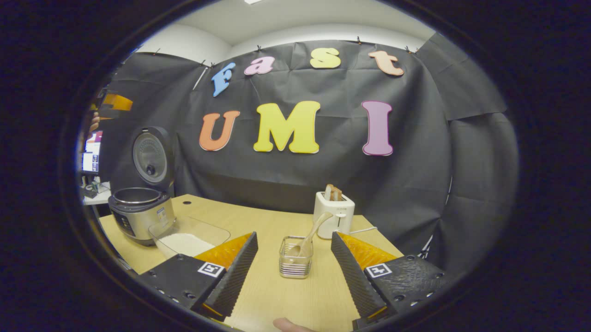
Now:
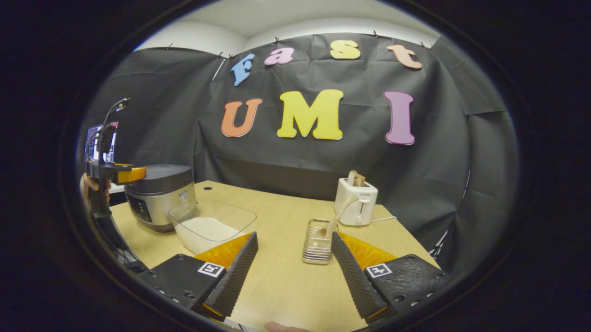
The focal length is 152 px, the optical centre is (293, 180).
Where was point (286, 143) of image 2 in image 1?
[263, 157]
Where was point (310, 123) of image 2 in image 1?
[286, 137]
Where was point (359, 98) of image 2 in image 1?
[337, 110]
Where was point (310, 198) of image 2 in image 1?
[289, 212]
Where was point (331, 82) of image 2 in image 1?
[308, 93]
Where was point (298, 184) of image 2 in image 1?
[276, 198]
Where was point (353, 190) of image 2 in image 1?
[329, 205]
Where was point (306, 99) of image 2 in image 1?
[283, 112]
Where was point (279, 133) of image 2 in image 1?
[255, 147]
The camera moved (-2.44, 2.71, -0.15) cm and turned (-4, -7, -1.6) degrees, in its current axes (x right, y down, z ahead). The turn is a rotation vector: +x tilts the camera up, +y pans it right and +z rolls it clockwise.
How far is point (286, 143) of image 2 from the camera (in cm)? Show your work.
In image 1: (263, 157)
Lens distortion: small
Without the rotation = (263, 157) rotated by (4, 7, 1.6) degrees = (282, 146)
Parallax in x = 282 - 286 = -4 px, too small to triangulate
Depth by eye ≈ 80.2 cm
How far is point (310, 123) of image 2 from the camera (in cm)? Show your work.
In image 1: (286, 137)
Lens distortion: too large to triangulate
Depth by eye ≈ 73.8 cm
